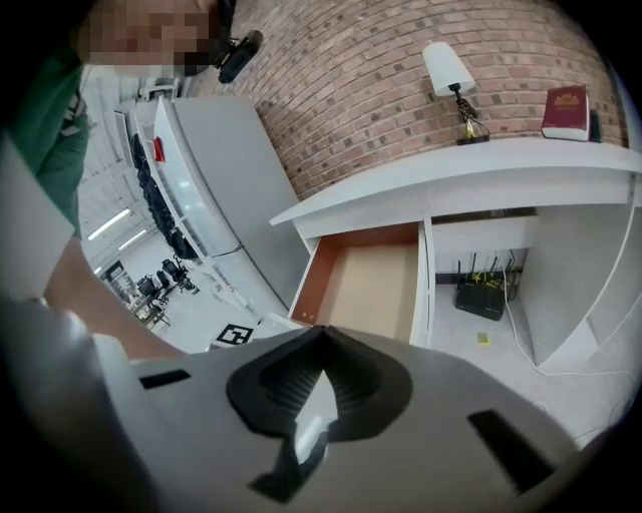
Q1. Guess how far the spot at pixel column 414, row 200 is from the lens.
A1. 22.9 centimeters.

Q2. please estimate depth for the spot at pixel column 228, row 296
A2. 155.0 centimeters.

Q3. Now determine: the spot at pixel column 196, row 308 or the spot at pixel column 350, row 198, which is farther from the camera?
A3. The spot at pixel column 196, row 308.

